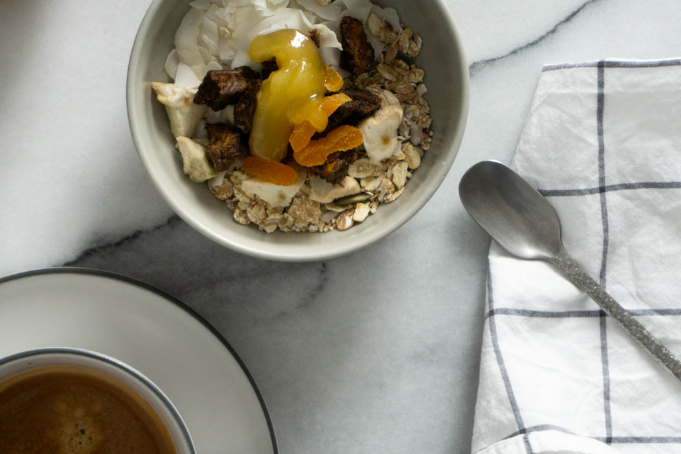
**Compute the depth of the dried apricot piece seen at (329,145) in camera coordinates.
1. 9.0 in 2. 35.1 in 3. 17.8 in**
3. 17.8 in

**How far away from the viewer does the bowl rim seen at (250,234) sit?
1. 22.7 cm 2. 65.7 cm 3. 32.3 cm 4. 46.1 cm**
4. 46.1 cm

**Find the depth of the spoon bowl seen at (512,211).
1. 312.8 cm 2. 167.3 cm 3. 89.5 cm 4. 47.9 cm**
4. 47.9 cm

